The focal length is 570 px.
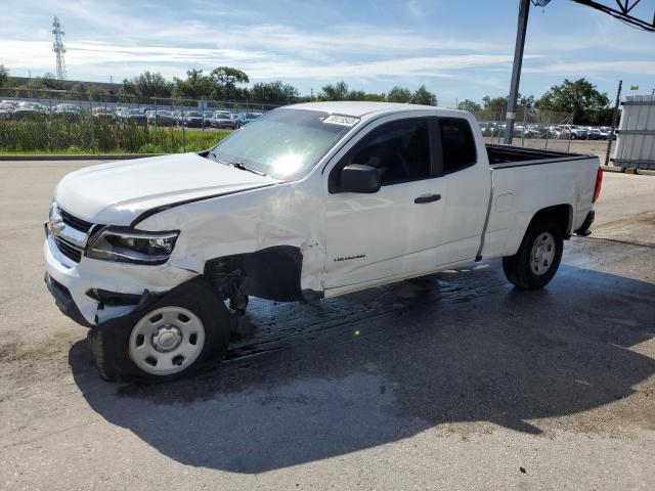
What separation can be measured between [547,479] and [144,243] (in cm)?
273

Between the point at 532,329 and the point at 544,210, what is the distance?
1544 mm

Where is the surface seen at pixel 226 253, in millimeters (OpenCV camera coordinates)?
(-683, 52, 3844)

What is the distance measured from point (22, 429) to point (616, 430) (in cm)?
367

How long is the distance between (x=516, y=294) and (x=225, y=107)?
83.7 ft

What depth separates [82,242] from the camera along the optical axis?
11.9ft

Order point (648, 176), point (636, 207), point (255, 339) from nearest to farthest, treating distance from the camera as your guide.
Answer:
1. point (255, 339)
2. point (636, 207)
3. point (648, 176)

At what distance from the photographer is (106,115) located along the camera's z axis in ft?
67.3

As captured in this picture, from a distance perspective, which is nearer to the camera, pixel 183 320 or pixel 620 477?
pixel 620 477

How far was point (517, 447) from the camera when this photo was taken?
3.38 meters

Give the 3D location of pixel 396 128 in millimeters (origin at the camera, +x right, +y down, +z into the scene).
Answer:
(588, -998, 4828)

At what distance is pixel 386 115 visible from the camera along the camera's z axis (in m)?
4.77

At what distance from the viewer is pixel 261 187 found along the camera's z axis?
158 inches

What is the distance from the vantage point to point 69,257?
382 cm

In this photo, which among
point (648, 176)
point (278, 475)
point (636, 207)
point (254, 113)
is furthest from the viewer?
point (254, 113)

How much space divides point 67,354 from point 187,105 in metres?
23.5

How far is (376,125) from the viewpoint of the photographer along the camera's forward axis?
4.66 m

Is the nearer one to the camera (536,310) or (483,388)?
(483,388)

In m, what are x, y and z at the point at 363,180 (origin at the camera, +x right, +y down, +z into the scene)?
(0.27, -0.48, 4.15)

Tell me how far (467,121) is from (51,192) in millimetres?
8754

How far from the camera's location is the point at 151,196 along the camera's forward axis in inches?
147

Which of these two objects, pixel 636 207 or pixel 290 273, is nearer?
pixel 290 273

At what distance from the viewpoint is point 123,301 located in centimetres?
363
